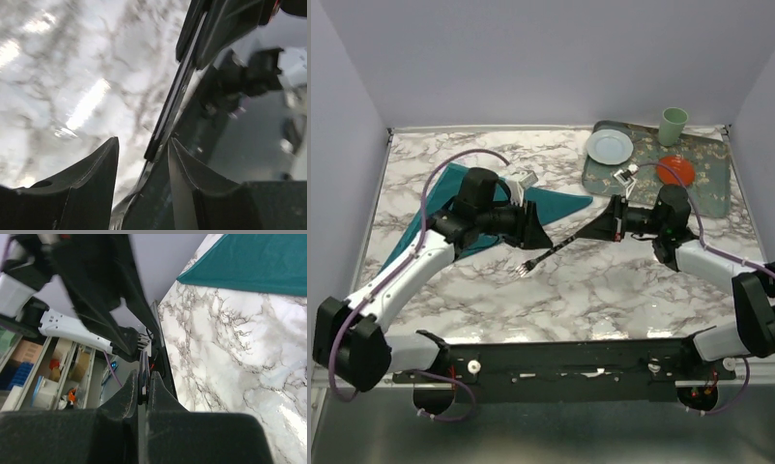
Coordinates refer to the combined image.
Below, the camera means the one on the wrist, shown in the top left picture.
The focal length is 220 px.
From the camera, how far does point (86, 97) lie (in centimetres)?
32.0

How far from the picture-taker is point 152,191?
39.8 cm

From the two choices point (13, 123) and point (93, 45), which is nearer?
point (13, 123)

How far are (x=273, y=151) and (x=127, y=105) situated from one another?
1.989 ft

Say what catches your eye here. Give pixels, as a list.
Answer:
- fork handle [146, 171]

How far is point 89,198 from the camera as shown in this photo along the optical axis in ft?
0.255

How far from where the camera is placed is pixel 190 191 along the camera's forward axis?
2.55 inches

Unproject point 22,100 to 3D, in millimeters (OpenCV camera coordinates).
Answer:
(-160, -17, 266)

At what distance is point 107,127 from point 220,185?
287mm

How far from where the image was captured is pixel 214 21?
0.483ft

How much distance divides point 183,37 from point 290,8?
0.565 ft

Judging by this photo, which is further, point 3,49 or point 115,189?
point 115,189

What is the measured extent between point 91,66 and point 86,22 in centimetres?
6.4

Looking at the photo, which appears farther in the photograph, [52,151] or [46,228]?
[52,151]

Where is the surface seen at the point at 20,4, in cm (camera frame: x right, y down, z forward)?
(-16.4, -13.5, 26.6)

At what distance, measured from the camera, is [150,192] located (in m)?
0.396

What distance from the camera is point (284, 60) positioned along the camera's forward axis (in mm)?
417

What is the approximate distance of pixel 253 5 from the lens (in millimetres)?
171
